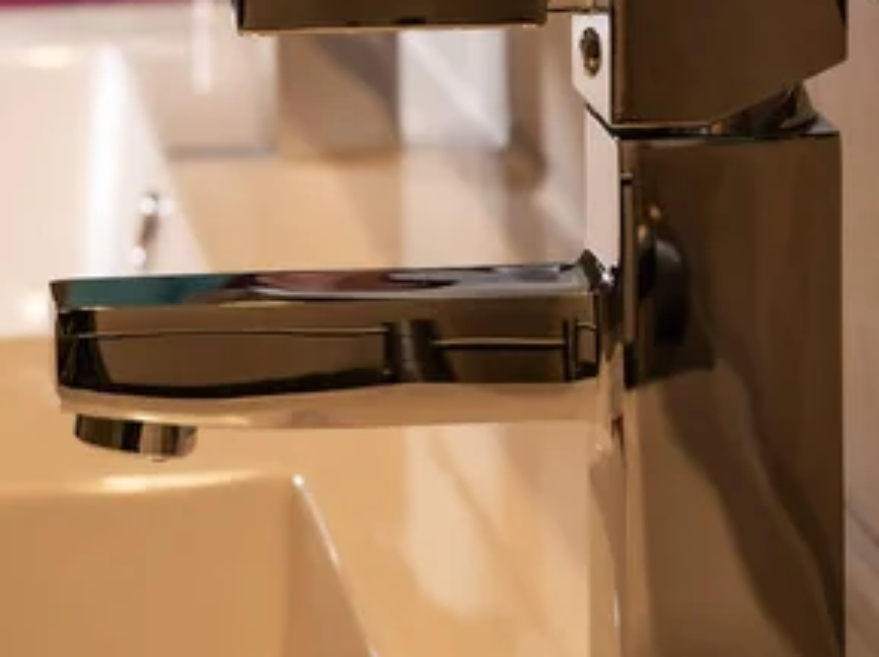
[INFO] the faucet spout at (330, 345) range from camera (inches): 34.5
